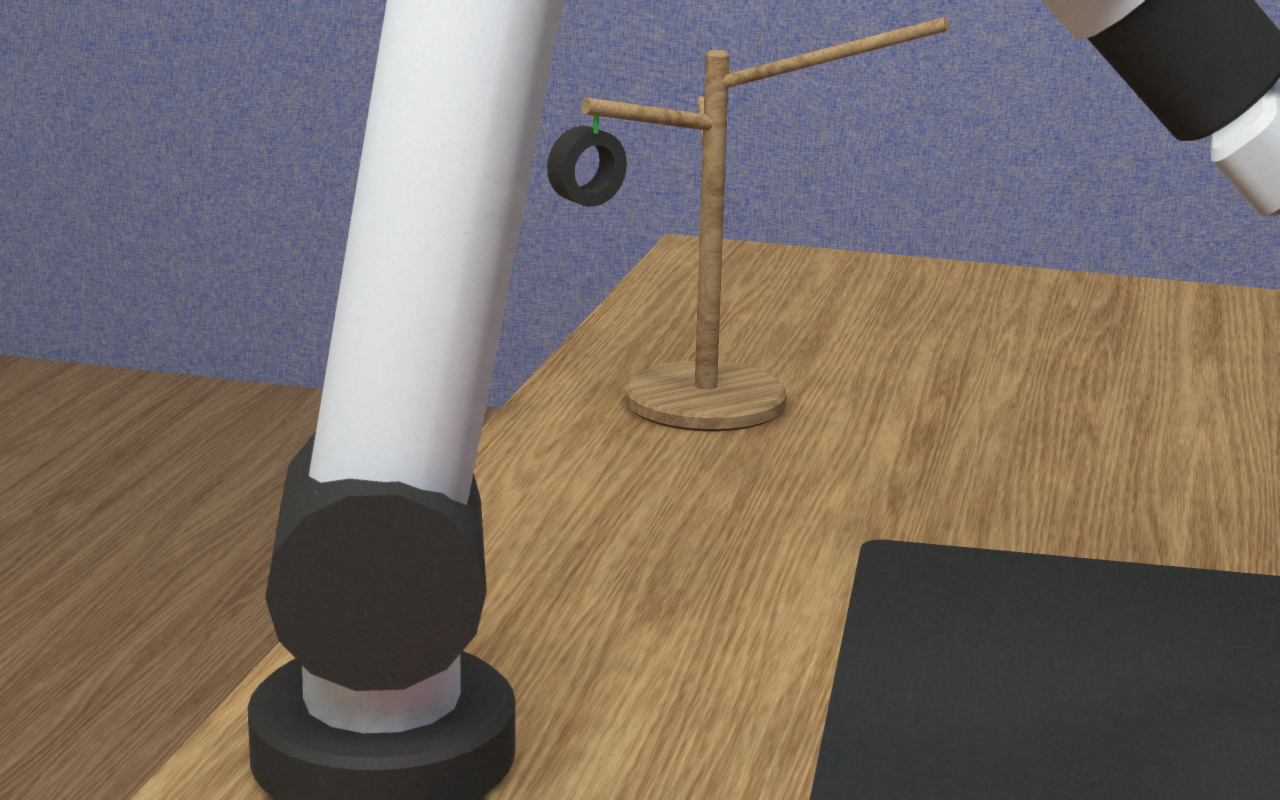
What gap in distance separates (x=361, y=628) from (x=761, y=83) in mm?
2988

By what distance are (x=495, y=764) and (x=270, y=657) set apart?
18.7cm

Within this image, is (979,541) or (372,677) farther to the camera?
(979,541)

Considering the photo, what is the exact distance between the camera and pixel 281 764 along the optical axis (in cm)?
96.7

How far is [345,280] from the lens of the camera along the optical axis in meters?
0.93

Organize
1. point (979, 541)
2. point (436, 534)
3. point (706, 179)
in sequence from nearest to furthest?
point (436, 534), point (979, 541), point (706, 179)

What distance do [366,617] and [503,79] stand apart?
9.68 inches

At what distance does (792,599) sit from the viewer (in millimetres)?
1201

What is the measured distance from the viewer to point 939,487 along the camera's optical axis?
1.36 meters

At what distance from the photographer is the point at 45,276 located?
14.132 feet

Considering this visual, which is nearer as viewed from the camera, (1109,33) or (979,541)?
(1109,33)

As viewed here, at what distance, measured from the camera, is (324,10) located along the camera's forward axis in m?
3.98

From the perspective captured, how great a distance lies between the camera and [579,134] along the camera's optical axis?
1379 mm

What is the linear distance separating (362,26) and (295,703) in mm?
3110

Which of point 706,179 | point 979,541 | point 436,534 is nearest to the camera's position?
point 436,534

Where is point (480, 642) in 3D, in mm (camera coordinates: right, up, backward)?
(-86, -131, -1141)

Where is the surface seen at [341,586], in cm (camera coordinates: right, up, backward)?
(-13.2, -8.2, -93.0)

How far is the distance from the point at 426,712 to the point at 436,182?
25.5 cm

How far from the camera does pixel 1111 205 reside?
12.313ft

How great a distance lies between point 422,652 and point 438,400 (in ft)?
0.38

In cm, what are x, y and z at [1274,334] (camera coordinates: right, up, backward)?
(50.7, 5.2, -168.3)

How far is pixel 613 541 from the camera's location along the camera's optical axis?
1272 millimetres

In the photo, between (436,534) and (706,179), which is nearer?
(436,534)
